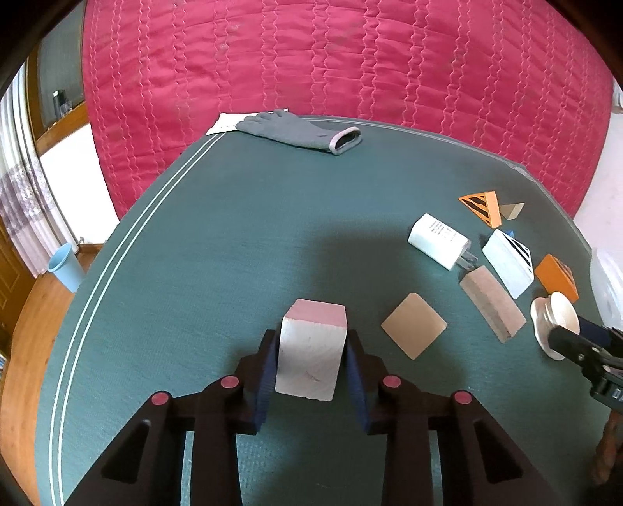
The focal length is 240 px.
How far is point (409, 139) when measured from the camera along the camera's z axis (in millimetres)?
363

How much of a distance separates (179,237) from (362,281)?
0.507ft

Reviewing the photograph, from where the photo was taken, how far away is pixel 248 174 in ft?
0.82

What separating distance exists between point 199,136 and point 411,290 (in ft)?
1.75

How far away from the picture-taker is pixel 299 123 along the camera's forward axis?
31.8 centimetres

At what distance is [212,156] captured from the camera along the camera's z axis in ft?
0.94

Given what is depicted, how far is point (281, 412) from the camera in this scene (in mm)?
106

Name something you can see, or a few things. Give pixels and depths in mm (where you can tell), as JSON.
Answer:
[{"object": "green table mat", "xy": [218, 249], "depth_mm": 174}, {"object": "bowl", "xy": [553, 311]}]

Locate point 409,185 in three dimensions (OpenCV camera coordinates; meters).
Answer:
(0.112, -0.102, 0.250)

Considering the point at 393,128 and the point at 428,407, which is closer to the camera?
the point at 428,407

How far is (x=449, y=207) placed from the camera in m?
0.23

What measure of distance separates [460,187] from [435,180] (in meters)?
0.04

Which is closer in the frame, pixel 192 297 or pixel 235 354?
pixel 235 354

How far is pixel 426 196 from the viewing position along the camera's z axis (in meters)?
0.24

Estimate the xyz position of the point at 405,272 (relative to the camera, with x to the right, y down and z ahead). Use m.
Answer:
(0.068, -0.001, 0.167)

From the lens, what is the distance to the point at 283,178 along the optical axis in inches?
9.55

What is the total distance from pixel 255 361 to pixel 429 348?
4.03 inches

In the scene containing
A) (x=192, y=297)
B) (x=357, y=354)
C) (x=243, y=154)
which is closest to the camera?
(x=357, y=354)
